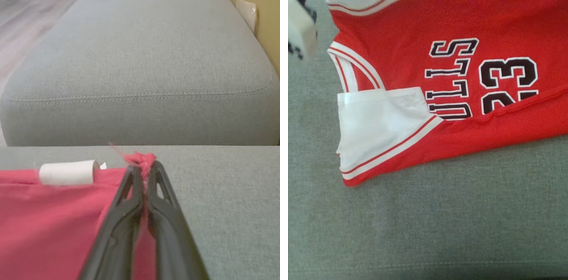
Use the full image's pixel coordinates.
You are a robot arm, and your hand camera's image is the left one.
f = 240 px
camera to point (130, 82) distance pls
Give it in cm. 43.1
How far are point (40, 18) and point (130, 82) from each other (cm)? 197.8
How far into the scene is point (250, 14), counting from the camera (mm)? 632
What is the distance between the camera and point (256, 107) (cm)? 41.3
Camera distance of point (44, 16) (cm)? 203.0
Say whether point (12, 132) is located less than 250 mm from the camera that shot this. no
